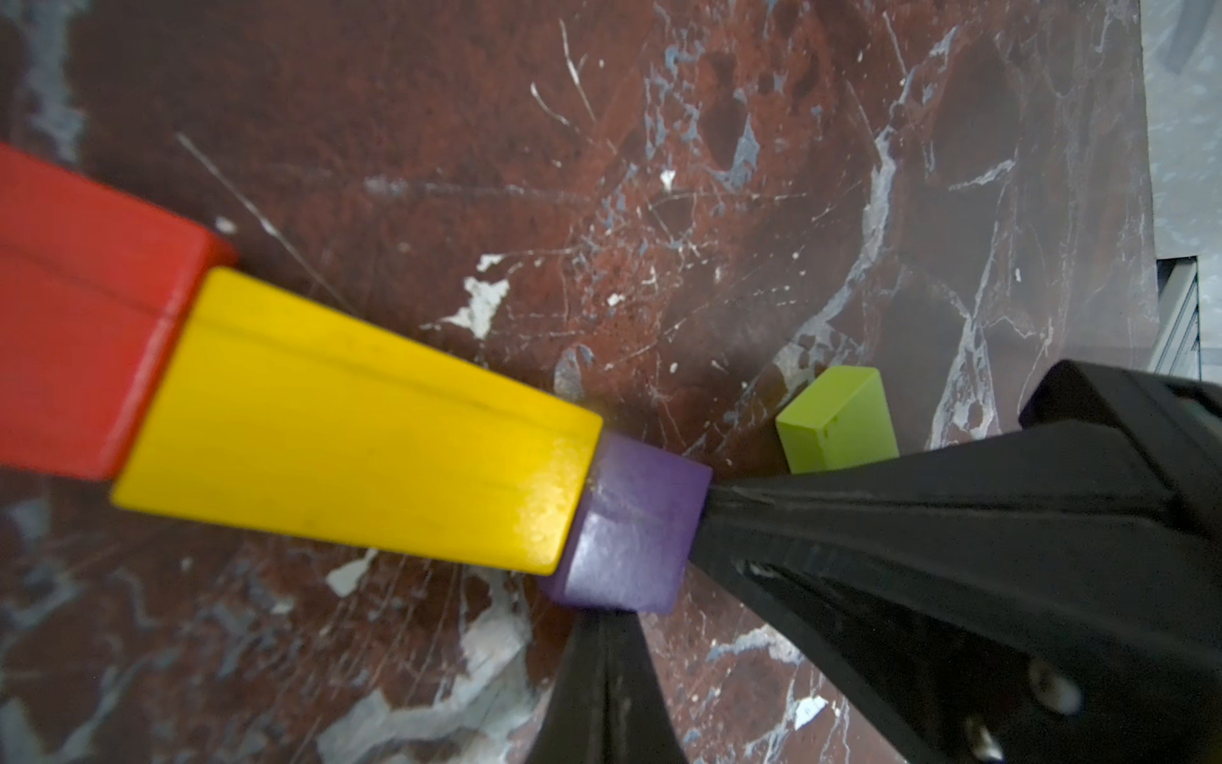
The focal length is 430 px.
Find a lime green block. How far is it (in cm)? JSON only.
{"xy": [837, 424], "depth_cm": 11.4}
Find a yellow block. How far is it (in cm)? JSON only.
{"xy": [358, 430], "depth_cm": 6.1}
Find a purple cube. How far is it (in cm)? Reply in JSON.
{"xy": [628, 530], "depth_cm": 8.3}
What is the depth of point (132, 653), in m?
0.06
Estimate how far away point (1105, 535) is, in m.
0.07
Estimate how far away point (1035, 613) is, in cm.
6.2
